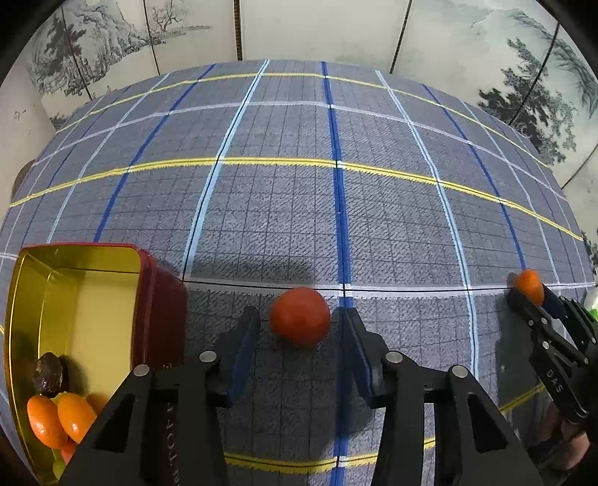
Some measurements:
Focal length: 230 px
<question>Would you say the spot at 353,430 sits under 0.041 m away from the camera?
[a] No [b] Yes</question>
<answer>a</answer>
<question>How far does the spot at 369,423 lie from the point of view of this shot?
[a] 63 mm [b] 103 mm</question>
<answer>b</answer>
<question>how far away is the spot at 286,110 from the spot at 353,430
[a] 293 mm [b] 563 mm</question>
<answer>a</answer>
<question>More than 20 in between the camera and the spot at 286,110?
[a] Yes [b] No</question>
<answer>b</answer>
